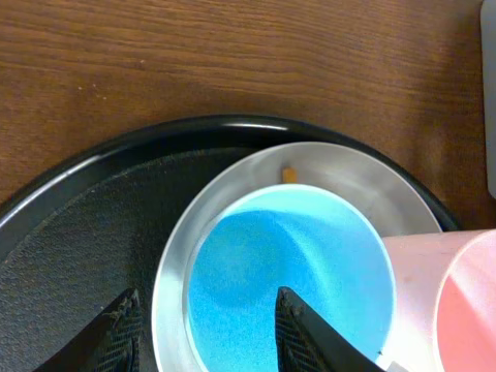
Operator: Estimate how far the tray seen at (x=66, y=247) sits to the left or right of the gripper tips.
A: left: 8 centimeters
B: right: 8 centimeters
Robot: A
Operator: To grab the pink cup, do I steer left or right?
A: right
B: left
Robot: A
Operator: Which direction along the image's vertical axis must the gripper shift to point at the pink cup?
A: down
B: up
Robot: A
